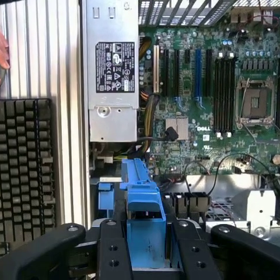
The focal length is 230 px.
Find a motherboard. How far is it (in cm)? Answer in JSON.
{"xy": [217, 87], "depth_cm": 44.6}
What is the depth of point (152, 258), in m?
0.115
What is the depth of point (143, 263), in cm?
11.6
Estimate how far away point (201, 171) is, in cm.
46.6
